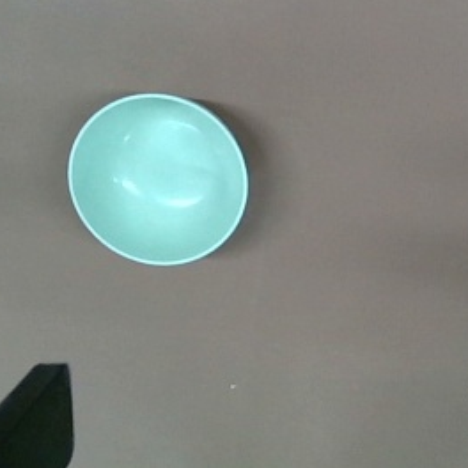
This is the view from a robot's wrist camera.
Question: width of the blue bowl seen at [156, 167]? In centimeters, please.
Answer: 13.4 cm

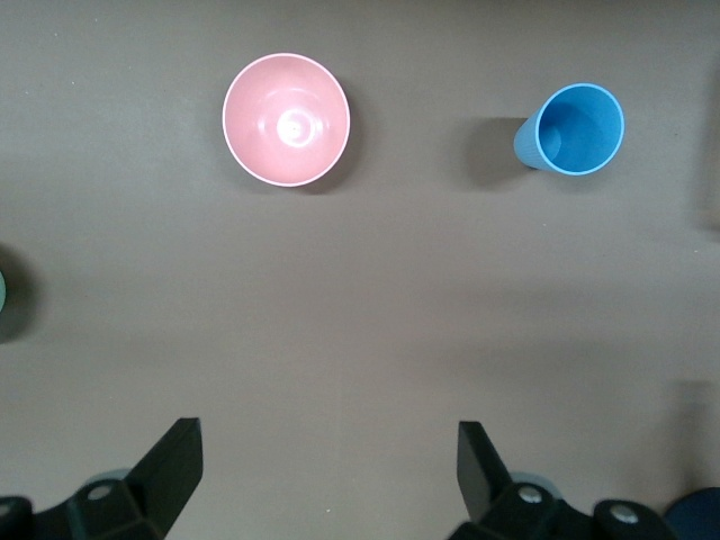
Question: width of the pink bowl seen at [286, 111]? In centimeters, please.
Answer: 13.5 cm

